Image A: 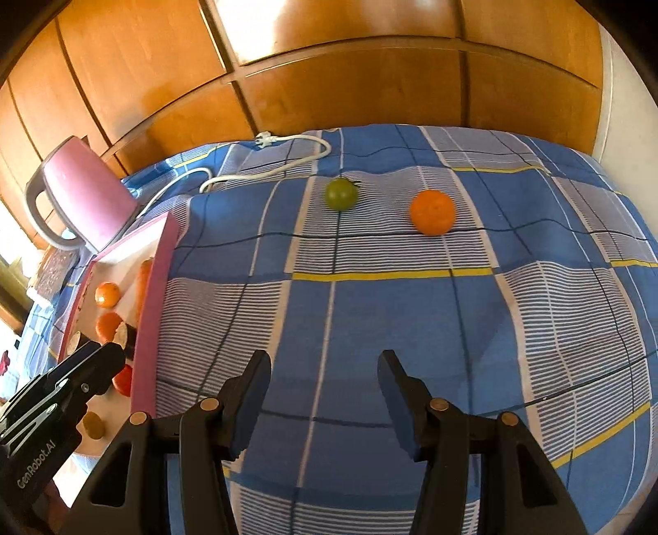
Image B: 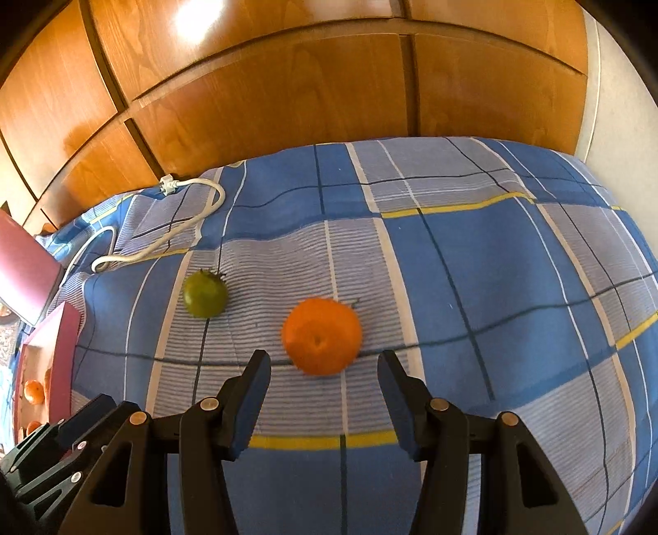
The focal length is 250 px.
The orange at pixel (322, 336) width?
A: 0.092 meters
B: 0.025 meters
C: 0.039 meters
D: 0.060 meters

C

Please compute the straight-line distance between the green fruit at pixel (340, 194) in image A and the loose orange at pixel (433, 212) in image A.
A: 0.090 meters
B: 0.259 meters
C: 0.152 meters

A

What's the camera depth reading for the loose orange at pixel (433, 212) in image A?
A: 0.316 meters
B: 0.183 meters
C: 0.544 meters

B

